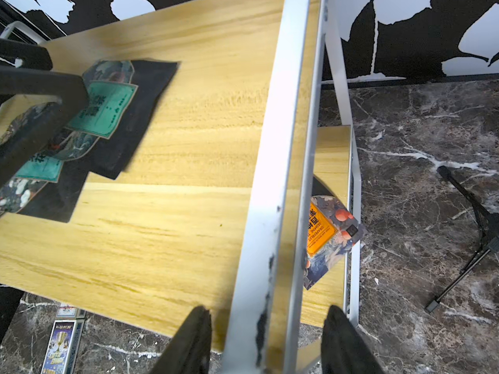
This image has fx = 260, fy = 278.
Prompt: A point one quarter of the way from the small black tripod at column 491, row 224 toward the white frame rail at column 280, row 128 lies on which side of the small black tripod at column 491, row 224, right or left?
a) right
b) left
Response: b)

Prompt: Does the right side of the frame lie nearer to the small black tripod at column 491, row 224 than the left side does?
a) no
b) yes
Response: b)

